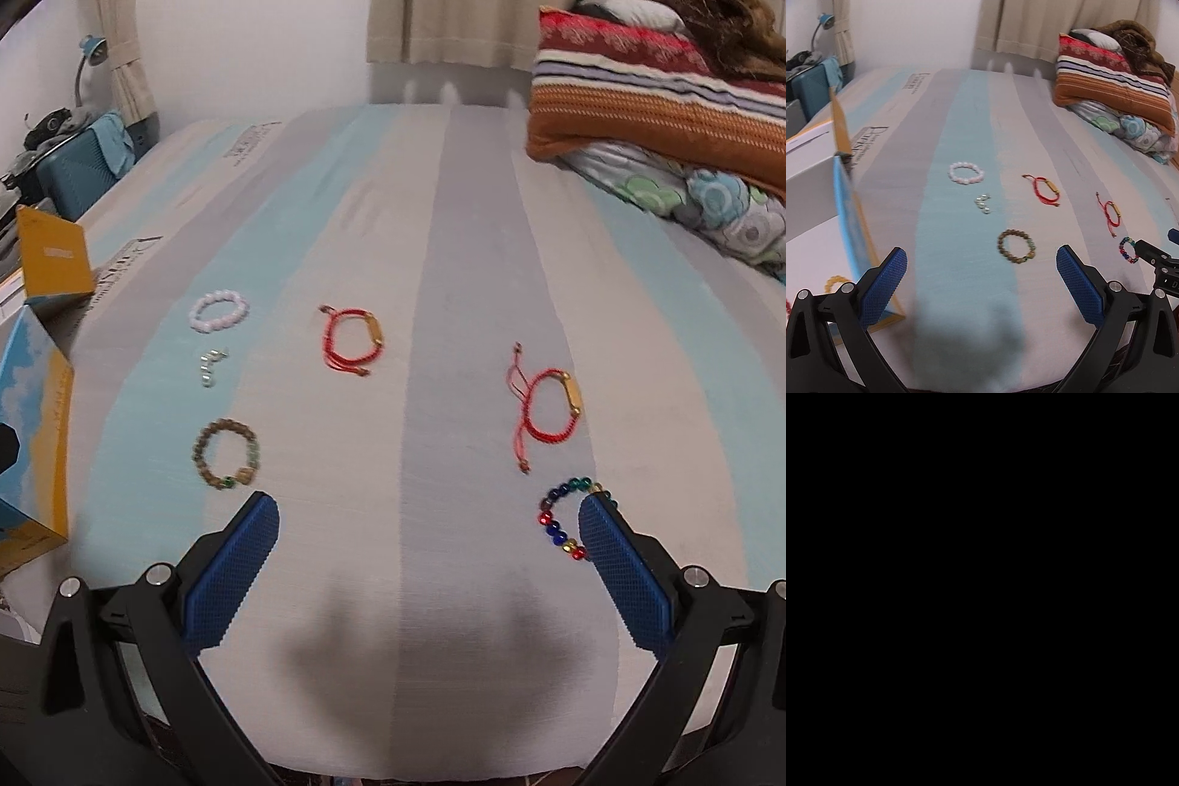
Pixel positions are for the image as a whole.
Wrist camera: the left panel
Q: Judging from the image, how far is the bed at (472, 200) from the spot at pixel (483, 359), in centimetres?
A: 35.8
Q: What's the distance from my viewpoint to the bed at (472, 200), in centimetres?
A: 53.6
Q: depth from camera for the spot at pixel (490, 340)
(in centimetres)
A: 33.6
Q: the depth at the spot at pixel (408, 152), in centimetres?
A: 66.7
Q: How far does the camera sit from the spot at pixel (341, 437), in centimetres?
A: 28.2
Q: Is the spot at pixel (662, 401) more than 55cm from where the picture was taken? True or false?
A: false
